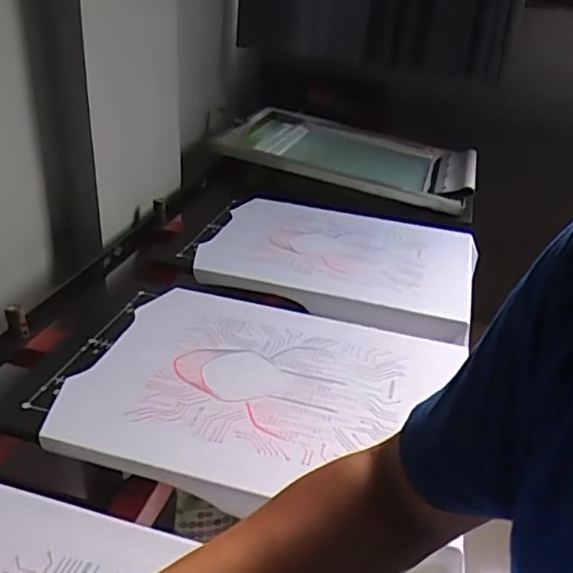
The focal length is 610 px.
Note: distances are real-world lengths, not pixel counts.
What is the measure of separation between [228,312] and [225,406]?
25.8 cm

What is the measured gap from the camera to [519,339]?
340 millimetres

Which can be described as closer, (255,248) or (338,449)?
(338,449)

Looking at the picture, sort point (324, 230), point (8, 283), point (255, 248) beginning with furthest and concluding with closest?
1. point (324, 230)
2. point (255, 248)
3. point (8, 283)

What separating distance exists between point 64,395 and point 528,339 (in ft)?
2.154

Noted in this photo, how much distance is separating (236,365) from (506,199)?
956 millimetres

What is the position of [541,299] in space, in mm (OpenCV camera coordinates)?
(134, 7, 320)

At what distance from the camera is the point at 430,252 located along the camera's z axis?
1.349 m

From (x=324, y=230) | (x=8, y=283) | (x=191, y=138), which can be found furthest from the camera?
(x=191, y=138)

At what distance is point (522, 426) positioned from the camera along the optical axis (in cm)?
33.5

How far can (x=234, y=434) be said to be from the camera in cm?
78.2

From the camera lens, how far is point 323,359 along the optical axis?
3.127 ft

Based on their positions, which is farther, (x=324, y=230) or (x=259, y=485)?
(x=324, y=230)

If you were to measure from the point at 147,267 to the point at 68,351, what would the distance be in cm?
26.5

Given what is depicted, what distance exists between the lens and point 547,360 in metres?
0.312

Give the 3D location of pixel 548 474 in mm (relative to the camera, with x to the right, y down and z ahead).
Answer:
(135, 96, 312)

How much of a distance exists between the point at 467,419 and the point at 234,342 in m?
0.624

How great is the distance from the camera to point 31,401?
31.91 inches

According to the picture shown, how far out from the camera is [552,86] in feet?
5.602

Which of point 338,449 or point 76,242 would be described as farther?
point 76,242

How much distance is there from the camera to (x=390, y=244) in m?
1.369

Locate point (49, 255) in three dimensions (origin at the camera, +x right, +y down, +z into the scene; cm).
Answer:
(-45.5, -6.0, 116.9)

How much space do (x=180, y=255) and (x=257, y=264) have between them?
16.2 centimetres
